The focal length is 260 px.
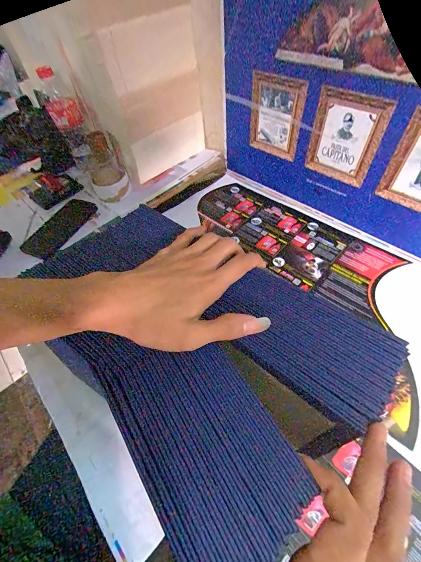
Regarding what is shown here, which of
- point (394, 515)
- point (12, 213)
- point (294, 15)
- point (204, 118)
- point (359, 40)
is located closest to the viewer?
point (394, 515)

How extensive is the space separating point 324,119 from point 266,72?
15.3 cm

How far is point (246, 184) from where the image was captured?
28.22 inches

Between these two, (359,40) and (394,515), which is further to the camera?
(359,40)

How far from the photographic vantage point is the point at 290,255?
1.795 feet

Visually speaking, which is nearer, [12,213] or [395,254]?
[395,254]

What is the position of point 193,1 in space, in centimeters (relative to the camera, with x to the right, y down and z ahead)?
(-3.8, -62.8, 59.5)

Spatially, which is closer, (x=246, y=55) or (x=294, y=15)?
(x=294, y=15)

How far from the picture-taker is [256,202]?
0.661 m

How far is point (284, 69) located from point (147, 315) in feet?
1.813

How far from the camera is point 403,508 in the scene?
0.523 ft

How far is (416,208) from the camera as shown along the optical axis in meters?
0.471

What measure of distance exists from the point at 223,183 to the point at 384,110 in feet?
1.255

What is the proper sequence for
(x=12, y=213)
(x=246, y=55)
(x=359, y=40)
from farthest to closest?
(x=12, y=213)
(x=246, y=55)
(x=359, y=40)

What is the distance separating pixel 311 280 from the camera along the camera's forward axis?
1.675 ft

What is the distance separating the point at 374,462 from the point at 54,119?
80.7cm

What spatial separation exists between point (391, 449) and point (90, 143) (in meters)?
0.810

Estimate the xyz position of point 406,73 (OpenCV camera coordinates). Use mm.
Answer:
(284, -301, 384)

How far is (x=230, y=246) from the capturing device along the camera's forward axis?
0.257m

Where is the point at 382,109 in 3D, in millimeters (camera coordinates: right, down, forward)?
(276, -275, 426)

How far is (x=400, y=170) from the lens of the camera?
0.453 meters

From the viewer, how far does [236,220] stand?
625 millimetres

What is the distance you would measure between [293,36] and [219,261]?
48.7cm
